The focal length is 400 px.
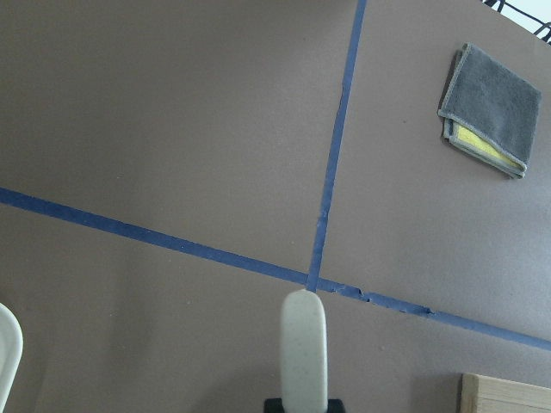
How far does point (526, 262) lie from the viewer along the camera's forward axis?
1.476 feet

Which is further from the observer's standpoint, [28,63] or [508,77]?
[508,77]

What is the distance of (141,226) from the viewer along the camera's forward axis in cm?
29.9

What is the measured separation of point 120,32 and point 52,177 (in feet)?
0.424

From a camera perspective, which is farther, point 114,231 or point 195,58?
point 195,58

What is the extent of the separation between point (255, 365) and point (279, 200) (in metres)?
0.135

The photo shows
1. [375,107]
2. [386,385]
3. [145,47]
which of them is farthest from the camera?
[375,107]

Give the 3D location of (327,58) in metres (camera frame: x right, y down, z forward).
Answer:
(0.051, -0.148, 0.394)

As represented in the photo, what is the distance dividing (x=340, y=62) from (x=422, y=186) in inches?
5.92

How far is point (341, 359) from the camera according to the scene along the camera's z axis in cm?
34.1

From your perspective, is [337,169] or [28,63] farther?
[337,169]

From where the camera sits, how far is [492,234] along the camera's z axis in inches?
17.21

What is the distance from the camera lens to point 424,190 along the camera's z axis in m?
0.411

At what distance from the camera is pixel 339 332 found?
34.5 cm

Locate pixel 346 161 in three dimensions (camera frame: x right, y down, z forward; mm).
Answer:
(67, -45, 380)

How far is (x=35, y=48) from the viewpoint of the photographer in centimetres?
29.3

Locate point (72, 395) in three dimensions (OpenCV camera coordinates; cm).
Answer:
(-13.4, 12.3, 26.3)

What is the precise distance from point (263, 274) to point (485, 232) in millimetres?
261

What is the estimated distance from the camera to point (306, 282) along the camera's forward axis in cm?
34.1

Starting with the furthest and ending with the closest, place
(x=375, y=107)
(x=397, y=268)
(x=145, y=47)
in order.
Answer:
(x=375, y=107) > (x=397, y=268) > (x=145, y=47)

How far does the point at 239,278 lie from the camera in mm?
320

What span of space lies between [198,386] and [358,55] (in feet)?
1.118

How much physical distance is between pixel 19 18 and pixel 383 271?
1.181 ft
